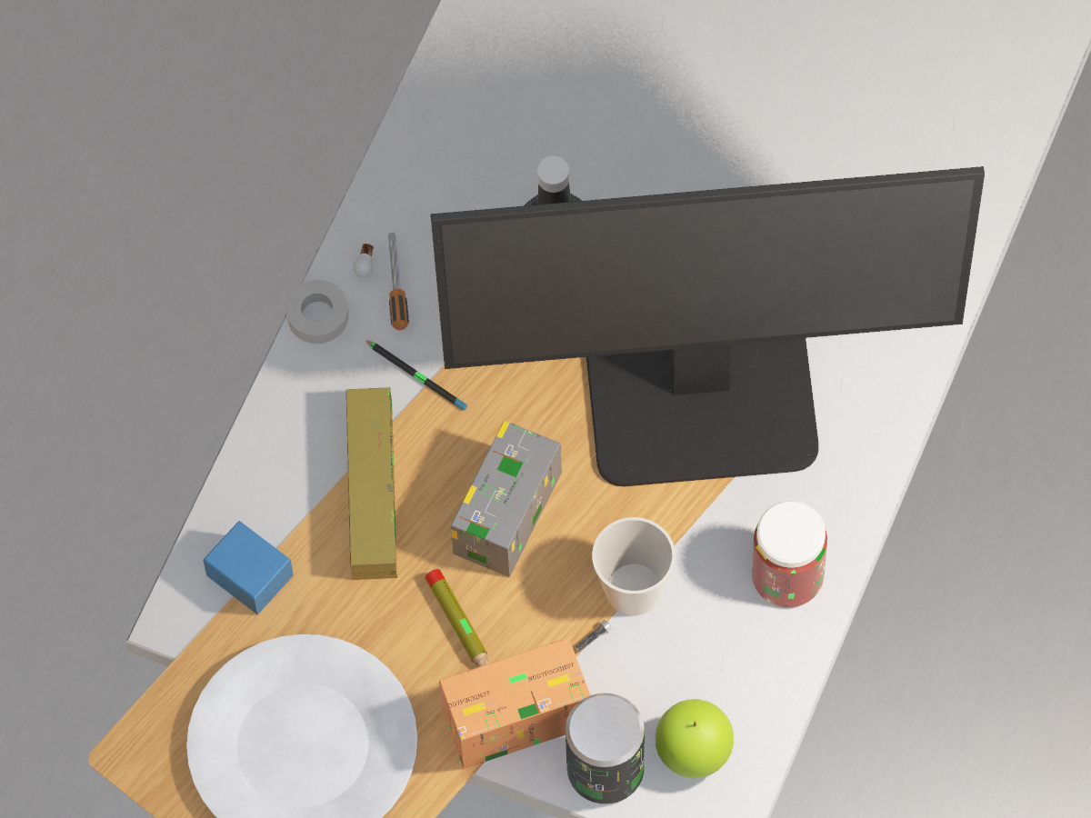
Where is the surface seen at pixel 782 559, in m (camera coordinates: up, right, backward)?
(-0.143, 0.225, -4.277)

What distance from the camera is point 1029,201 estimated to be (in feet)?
17.434

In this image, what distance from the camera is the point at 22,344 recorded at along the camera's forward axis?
5.259 m

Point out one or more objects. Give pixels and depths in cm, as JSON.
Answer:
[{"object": "pen", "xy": [416, 374], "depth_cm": 448.1}]

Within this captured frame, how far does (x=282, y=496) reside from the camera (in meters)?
4.437

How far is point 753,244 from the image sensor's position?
4.157 m

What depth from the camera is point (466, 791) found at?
16.453 feet

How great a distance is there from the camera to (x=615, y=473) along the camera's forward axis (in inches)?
174.34

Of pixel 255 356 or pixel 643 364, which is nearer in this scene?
pixel 643 364

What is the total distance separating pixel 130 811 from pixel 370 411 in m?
0.789

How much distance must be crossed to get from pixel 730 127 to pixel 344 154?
869 millimetres

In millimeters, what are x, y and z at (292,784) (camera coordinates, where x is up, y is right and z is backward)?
(-360, -242, -4303)

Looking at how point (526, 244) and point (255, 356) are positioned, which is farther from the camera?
point (255, 356)

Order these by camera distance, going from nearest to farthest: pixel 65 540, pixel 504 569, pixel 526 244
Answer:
pixel 526 244 → pixel 504 569 → pixel 65 540

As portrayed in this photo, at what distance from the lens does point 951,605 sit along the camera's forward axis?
5.098 m

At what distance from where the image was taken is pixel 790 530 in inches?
168.87

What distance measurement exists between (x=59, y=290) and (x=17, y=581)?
1.220 feet

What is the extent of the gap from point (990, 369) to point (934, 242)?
1055 millimetres
